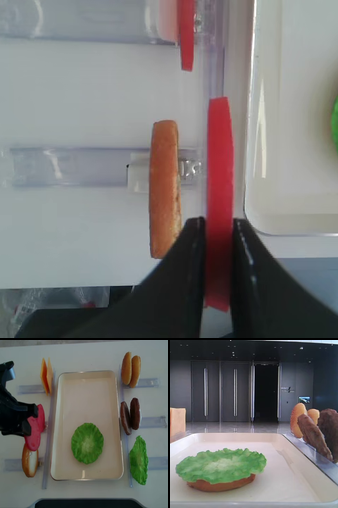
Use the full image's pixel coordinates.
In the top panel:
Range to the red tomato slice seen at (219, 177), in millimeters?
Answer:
about 101 millimeters
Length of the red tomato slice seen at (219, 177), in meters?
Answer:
about 0.065 meters
